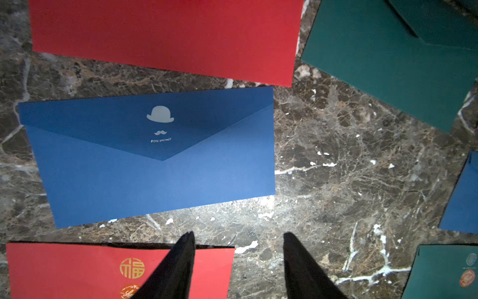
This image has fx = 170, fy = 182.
Q: With respect to the gripper, is the blue envelope located on the left or on the right?
A: left
Q: Need depth of the blue envelope from the camera. (in millimeters) Leave out the unit.
A: 164
